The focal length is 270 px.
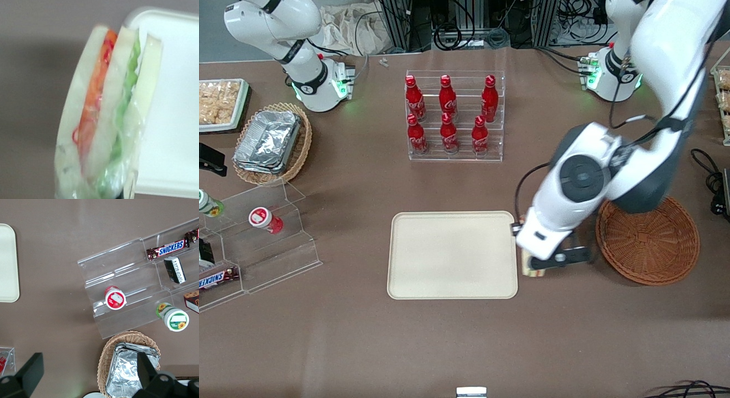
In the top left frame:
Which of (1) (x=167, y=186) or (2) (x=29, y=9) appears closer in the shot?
(2) (x=29, y=9)

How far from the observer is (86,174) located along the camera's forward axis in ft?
0.42

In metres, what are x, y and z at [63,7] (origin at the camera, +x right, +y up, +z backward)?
(-0.046, 0.122, -0.350)

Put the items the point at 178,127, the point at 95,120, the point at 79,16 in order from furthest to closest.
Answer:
the point at 178,127 → the point at 79,16 → the point at 95,120

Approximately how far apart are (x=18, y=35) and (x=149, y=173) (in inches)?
10.62

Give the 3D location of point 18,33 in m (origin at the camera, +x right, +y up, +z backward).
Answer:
(-0.107, 0.088, -0.361)

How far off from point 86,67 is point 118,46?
2.3 cm

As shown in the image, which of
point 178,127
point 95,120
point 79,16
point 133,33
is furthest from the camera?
point 178,127

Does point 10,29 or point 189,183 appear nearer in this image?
point 10,29

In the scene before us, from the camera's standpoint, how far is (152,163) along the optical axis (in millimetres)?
394

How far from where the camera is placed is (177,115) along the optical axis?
1.231ft

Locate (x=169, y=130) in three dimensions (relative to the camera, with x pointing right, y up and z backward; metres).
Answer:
(0.104, -0.045, -0.381)

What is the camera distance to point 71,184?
0.13 m

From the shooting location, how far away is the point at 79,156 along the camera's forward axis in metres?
0.13

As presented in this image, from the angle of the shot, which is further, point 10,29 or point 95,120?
point 10,29

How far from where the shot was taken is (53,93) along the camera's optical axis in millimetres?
378

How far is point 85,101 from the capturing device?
5.65 inches

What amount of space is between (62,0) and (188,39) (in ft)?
0.58

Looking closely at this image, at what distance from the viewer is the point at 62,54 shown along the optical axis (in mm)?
365

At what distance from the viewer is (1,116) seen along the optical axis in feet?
1.27

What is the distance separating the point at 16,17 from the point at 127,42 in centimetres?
24.8

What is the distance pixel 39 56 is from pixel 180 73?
196 mm

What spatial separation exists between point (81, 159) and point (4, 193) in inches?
12.99
